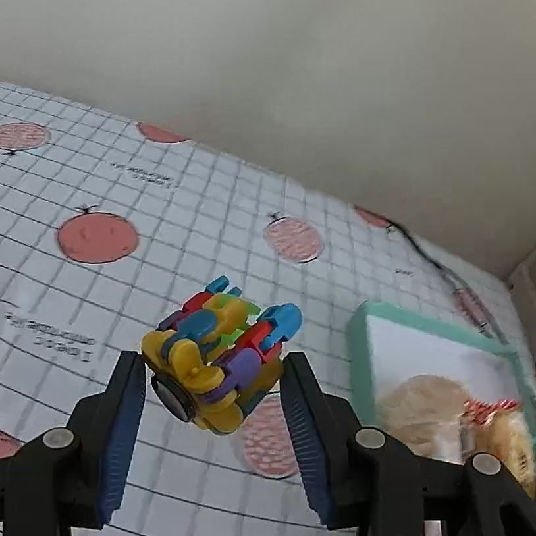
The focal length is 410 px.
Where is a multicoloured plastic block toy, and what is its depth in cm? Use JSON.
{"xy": [212, 367], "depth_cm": 10.1}
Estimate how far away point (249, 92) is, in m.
0.518
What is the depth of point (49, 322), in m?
0.270
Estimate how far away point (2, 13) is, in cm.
48.2
